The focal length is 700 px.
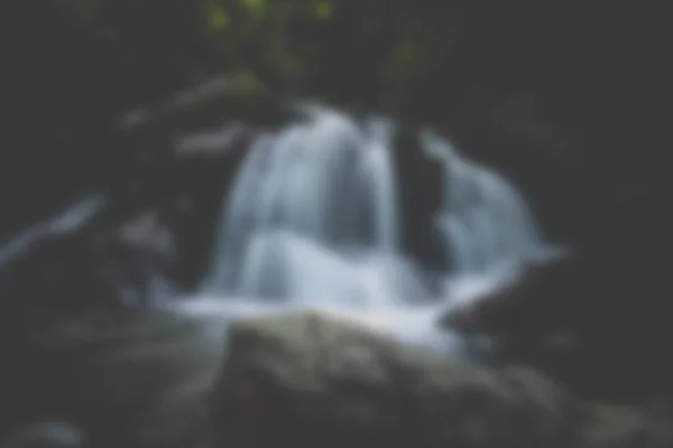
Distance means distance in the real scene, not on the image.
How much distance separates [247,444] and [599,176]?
7.71 metres

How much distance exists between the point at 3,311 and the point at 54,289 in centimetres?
63

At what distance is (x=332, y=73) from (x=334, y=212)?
7.68 metres

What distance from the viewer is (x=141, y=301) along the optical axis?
7586 millimetres

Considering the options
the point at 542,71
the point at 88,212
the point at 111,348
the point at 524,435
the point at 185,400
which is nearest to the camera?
the point at 524,435

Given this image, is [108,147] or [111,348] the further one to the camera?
[108,147]

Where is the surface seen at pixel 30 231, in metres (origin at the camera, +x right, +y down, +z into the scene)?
(-3.84, 0.09, 8.78)

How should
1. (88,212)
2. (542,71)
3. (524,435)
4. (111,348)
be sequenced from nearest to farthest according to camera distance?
1. (524,435)
2. (111,348)
3. (88,212)
4. (542,71)

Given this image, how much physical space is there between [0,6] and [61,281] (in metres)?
3.74

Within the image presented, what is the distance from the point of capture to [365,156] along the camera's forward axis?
9844 millimetres

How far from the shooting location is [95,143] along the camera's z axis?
383 inches

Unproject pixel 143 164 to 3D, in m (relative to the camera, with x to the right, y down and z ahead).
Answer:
(-2.51, -0.78, 9.05)

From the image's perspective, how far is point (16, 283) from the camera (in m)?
7.55

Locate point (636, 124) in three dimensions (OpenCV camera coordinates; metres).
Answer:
(4.27, -1.41, 9.95)

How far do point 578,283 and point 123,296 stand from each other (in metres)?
4.67

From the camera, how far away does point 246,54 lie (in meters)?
16.9

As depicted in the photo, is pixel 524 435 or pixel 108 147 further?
pixel 108 147

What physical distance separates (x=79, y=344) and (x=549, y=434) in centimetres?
414

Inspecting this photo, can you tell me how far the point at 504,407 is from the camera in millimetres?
3533

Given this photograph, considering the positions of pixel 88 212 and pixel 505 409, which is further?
pixel 88 212

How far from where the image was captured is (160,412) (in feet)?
14.9

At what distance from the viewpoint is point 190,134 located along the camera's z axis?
9523 millimetres

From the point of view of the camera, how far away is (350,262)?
8.79 m
